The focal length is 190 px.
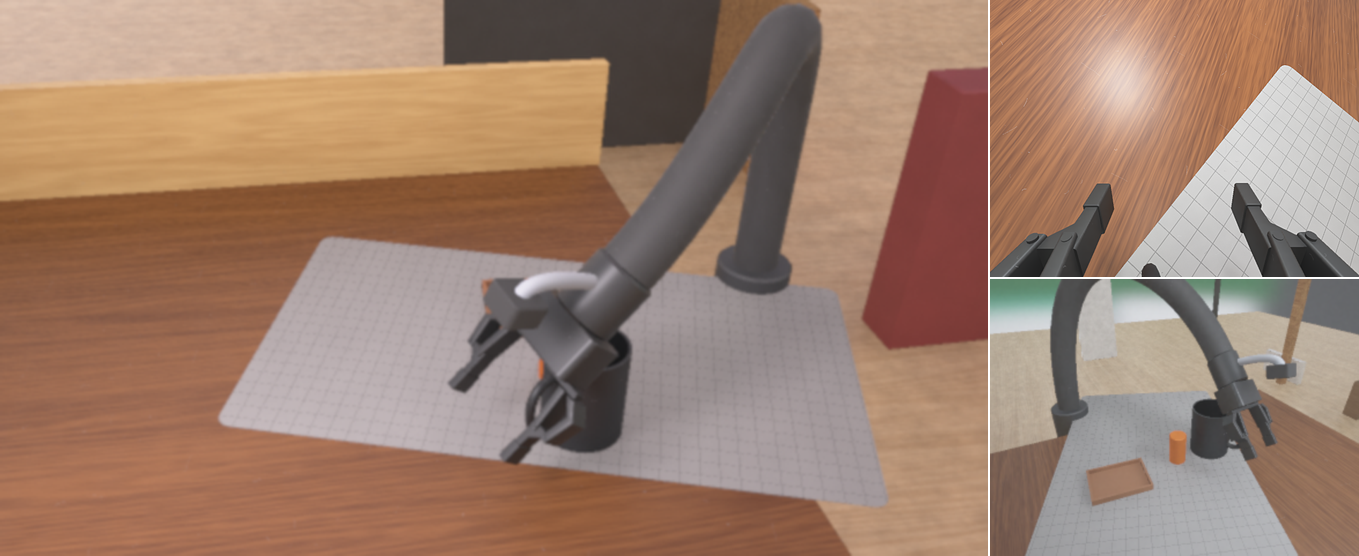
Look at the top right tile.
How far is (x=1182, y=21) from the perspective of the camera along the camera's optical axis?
258 millimetres

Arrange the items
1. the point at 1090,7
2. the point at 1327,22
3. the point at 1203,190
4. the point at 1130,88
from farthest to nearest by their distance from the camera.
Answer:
1. the point at 1327,22
2. the point at 1090,7
3. the point at 1130,88
4. the point at 1203,190

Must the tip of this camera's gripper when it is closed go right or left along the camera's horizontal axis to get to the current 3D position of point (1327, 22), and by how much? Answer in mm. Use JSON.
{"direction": "right", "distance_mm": 276}

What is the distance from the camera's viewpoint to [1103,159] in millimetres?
176

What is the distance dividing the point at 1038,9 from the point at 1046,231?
23.7cm

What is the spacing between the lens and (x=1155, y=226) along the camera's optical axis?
0.544 ft

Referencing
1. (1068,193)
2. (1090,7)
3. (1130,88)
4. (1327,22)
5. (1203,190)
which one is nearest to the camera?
(1068,193)

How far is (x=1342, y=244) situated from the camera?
0.199 meters

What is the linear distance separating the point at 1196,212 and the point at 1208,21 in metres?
0.257

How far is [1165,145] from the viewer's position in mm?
193

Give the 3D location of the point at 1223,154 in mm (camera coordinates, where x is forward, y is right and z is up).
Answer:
(203, 54, -17)

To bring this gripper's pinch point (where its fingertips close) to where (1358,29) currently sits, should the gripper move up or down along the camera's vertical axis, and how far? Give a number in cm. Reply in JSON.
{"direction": "up", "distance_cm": 24.2}

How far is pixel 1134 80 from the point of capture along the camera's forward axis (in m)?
0.211

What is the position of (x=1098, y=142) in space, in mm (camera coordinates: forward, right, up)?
(179, -73, -4)

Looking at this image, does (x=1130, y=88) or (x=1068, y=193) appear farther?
(x=1130, y=88)

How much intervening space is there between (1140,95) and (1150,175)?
0.087 meters

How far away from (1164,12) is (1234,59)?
11.6 centimetres

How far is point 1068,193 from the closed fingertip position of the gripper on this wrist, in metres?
0.095

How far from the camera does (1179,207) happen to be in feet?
0.575

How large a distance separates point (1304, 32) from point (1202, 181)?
0.312 m

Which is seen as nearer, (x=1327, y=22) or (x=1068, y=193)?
(x=1068, y=193)

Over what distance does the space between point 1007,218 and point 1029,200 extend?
18 millimetres

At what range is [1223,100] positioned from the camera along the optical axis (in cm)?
22.8

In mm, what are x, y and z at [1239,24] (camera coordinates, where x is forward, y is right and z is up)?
(280, 97, 170)

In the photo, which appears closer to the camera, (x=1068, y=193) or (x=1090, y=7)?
(x=1068, y=193)

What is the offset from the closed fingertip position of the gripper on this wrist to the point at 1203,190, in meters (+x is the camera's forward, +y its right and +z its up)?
(0.058, 0.029, -0.011)

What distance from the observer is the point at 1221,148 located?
205 mm
